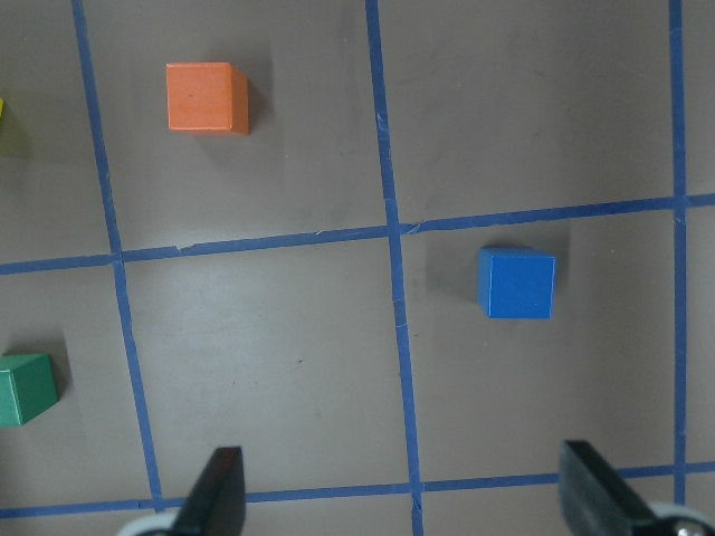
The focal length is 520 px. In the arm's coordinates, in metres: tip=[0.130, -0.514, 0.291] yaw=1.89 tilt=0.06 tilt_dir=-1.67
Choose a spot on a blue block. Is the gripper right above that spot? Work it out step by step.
Blue block: pixel (517, 276)
Spot straight below the gripper: (392, 304)
Error right in the image ≈ 0.094 m
Error up in the image ≈ 0.028 m
Image right, in the arm's axes = (cos(yaw), sin(yaw)) = (cos(1.89), sin(1.89)) = (-0.314, 0.949)
Image up, in the arm's axes = (-sin(yaw), cos(yaw)) = (-0.949, -0.314)
Move = error right · image right + error up · image up = 0.094 · (-0.314, 0.949) + 0.028 · (-0.949, -0.314) = (-0.056, 0.080) m
Goal = tip + move = (0.130, -0.514) + (-0.056, 0.080) = (0.074, -0.434) m
Distance to move = √((-0.056)² + 0.080²) = 0.098 m
Lined up (within 0.02 m)? 0.098 ≥ 0.02, so no
